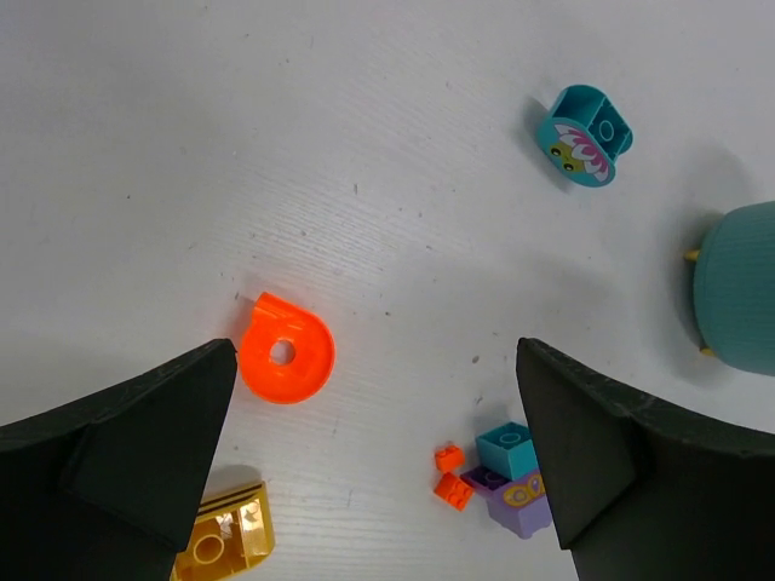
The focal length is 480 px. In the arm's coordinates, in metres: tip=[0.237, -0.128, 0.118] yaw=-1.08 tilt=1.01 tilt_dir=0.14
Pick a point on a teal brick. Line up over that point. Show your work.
Teal brick: at (506, 453)
Where the gripper would land: (287, 337)
Error right in the picture: about 0.127 m
Error up in the picture: about -0.072 m
Picture right, in the arm's axes = (cos(yaw), sin(yaw)) = (cos(-1.08), sin(-1.08)) = (0.471, -0.882)
Picture up, in the arm's axes = (-sin(yaw), cos(yaw)) = (0.882, 0.471)
Move = error right * picture right + error up * picture up = 0.127 * (0.471, -0.882) + (-0.072) * (0.882, 0.471) = (-0.004, -0.146) m
Target = tip + move = (0.237, -0.128) + (-0.004, -0.146) = (0.233, -0.274) m
Length of the move = sqrt((-0.004)^2 + (-0.146)^2) = 0.146 m
Lined up already (within 0.02 m)? 0.146 >= 0.02, so no
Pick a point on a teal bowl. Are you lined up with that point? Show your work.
Teal bowl: at (735, 260)
Where the gripper would land: (287, 337)
Error right in the picture: about 0.339 m
Error up in the picture: about 0.049 m
Picture right, in the arm's axes = (cos(yaw), sin(yaw)) = (cos(-1.08), sin(-1.08)) = (0.471, -0.882)
Picture up, in the arm's axes = (-sin(yaw), cos(yaw)) = (0.882, 0.471)
Move = error right * picture right + error up * picture up = 0.339 * (0.471, -0.882) + 0.049 * (0.882, 0.471) = (0.203, -0.276) m
Target = tip + move = (0.237, -0.128) + (0.203, -0.276) = (0.440, -0.404) m
Length of the move = sqrt(0.203^2 + (-0.276)^2) = 0.343 m
Lined up (within 0.02 m)? 0.343 >= 0.02, so no
